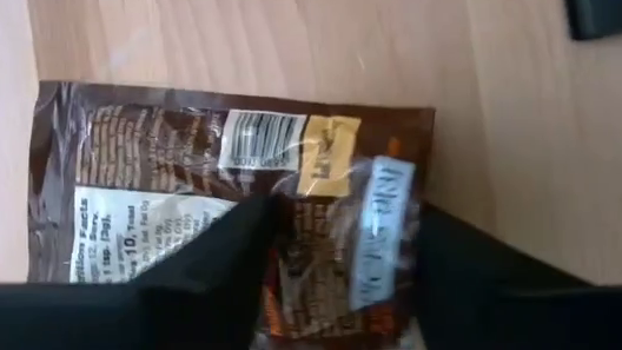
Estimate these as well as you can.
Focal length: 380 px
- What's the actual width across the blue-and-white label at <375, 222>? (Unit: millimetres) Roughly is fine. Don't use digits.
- eleven millimetres
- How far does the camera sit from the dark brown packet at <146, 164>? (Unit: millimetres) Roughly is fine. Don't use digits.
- one hundred seven millimetres
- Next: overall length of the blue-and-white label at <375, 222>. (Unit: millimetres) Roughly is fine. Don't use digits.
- thirty-five millimetres
